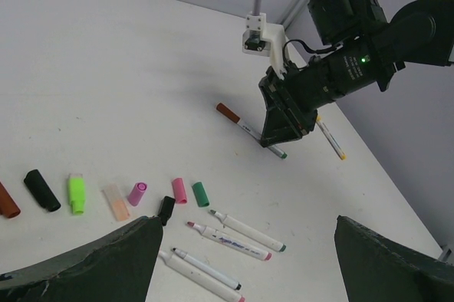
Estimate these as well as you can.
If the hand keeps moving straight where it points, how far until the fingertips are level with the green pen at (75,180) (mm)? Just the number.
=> 106
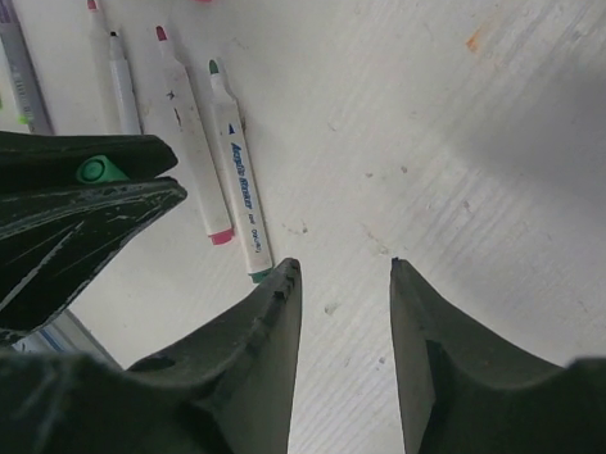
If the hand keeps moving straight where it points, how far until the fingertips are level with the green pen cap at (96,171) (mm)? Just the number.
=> 41
